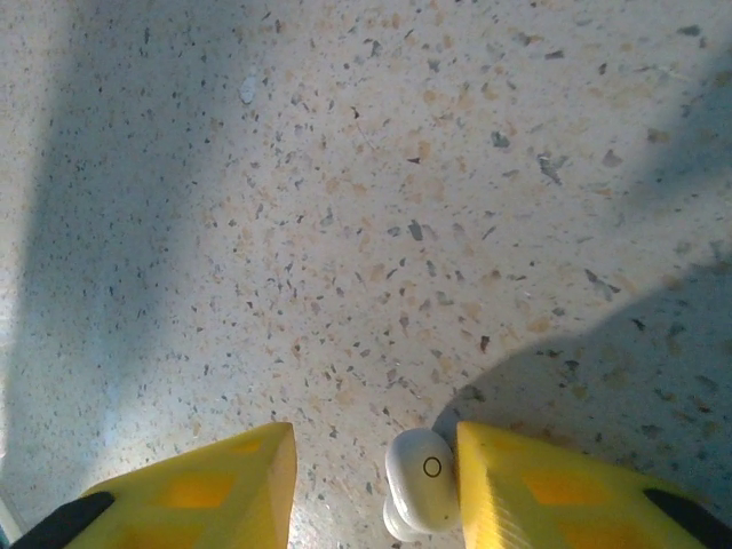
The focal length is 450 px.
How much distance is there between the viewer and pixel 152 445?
18.5 cm

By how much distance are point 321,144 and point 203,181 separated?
0.177ft

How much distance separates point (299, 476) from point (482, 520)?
0.07 m

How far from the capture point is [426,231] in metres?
0.10

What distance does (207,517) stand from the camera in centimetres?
5.8

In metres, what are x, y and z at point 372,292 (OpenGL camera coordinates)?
(0.001, -0.003, -0.113)

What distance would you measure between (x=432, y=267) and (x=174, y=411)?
0.415 feet

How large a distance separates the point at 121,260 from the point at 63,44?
11.0 centimetres

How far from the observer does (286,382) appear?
0.440 ft

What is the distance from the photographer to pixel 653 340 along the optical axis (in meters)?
0.08

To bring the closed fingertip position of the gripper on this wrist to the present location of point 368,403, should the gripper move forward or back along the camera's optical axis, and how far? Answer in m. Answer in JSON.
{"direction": "forward", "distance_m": 0.023}

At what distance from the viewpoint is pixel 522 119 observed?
8.8 cm

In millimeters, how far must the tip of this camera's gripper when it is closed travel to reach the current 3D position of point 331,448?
36

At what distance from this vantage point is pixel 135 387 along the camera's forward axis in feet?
0.62

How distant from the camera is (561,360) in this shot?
0.09m

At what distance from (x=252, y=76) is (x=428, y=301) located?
87 millimetres

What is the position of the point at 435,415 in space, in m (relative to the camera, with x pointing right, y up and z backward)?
(0.016, -0.032, -0.105)

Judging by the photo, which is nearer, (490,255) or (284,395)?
(490,255)

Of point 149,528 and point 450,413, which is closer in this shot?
point 149,528

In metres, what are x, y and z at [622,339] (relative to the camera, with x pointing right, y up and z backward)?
(0.046, -0.011, -0.080)

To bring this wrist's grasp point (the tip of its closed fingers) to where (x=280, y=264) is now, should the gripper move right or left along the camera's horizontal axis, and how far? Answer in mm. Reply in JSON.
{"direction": "left", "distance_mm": 27}

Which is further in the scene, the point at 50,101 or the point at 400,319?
the point at 50,101

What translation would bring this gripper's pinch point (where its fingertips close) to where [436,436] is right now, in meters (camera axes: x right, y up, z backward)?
(0.014, -0.001, -0.008)

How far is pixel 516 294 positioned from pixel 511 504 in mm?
43

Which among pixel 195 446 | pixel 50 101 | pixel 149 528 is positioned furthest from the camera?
pixel 50 101

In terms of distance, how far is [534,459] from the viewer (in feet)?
0.24

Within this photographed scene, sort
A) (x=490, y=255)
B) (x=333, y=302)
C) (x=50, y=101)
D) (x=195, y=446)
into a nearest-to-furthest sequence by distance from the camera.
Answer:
(x=490, y=255)
(x=333, y=302)
(x=195, y=446)
(x=50, y=101)
